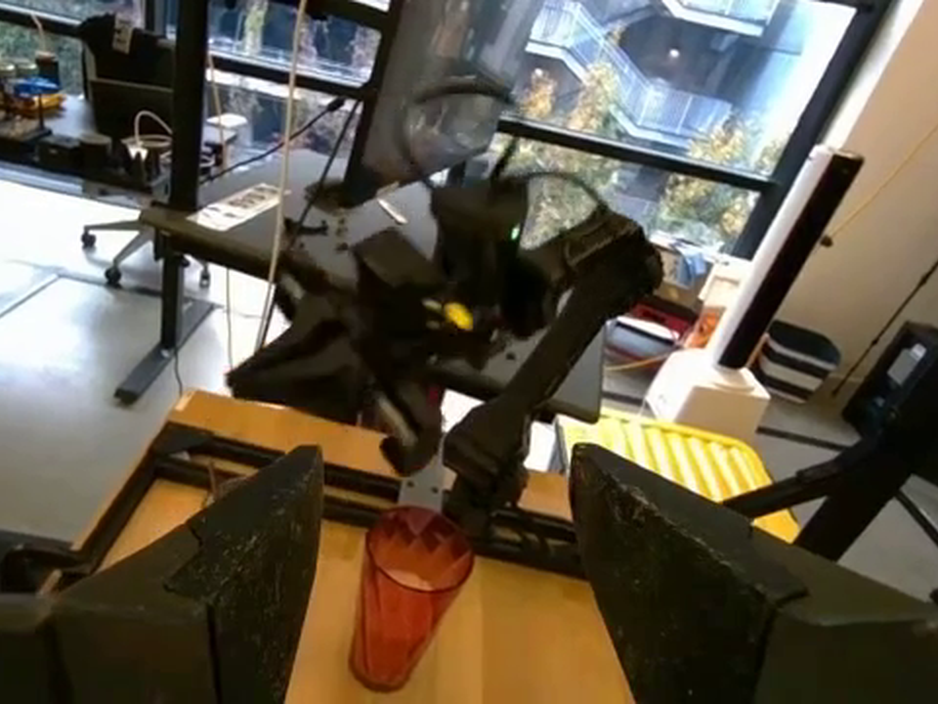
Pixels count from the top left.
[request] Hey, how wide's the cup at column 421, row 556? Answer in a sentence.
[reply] I'd put it at 2.8 inches.
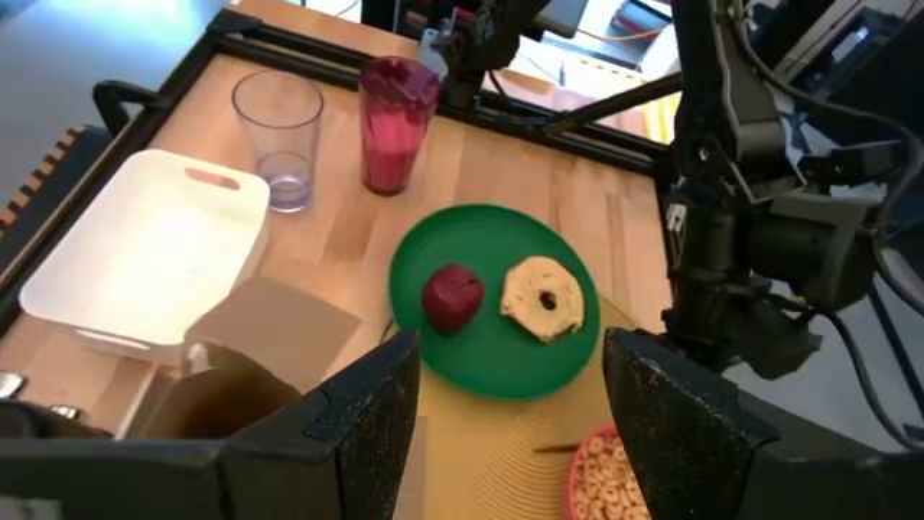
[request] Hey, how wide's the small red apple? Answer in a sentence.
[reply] I'd put it at 2.6 inches.
